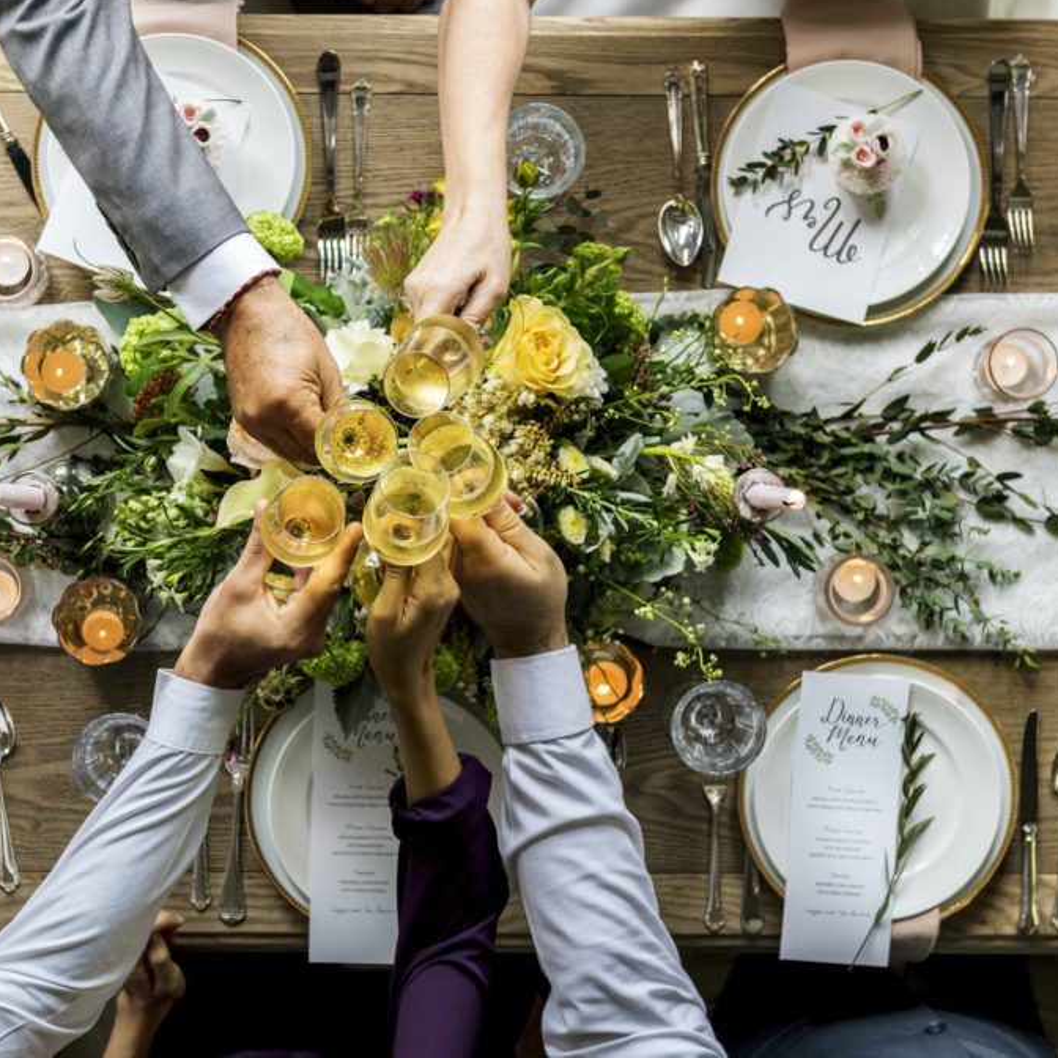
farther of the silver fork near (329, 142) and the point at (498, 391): The silver fork near (329, 142).
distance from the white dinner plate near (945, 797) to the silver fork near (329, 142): 0.83 meters.
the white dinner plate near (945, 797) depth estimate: 1.42 meters.
